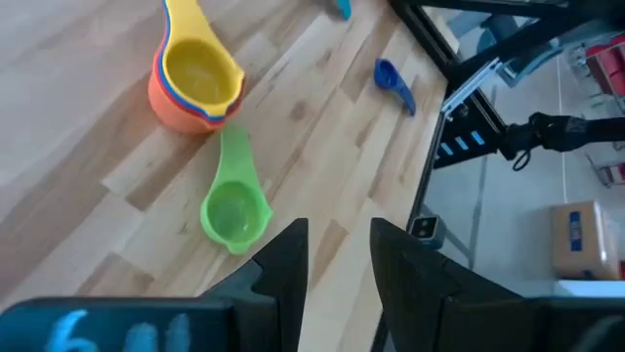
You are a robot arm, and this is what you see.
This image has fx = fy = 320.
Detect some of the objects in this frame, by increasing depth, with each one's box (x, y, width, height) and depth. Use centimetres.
orange measuring cup: [148, 55, 95, 79]; 29.4 cm
yellow measuring cup: [159, 0, 85, 122]; 31.8 cm
green measuring cup: [200, 123, 72, 131]; 33.8 cm
dark blue measuring spoon: [374, 59, 42, 56]; 55.9 cm
cardboard box: [552, 201, 68, 79]; 257.2 cm

